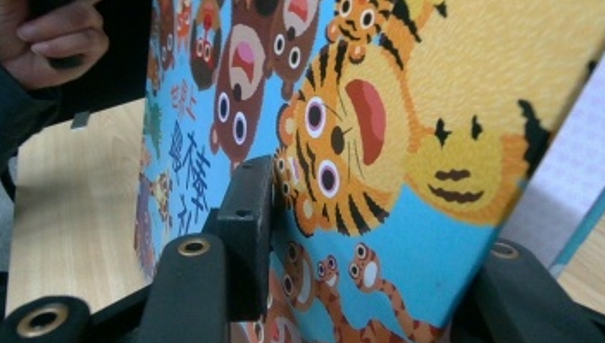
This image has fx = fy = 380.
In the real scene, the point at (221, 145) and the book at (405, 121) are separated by 10.9 centimeters, point to point.
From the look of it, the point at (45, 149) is 48.0 centimeters from the camera.
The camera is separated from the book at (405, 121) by 6.4 centimeters.
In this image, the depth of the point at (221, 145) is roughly 16.0 centimeters.
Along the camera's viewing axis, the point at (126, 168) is 43.6 centimeters out.
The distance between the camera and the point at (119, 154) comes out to 46.0 centimeters.
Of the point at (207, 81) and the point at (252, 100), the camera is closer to the point at (252, 100).
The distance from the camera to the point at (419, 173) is 6.2 centimeters.
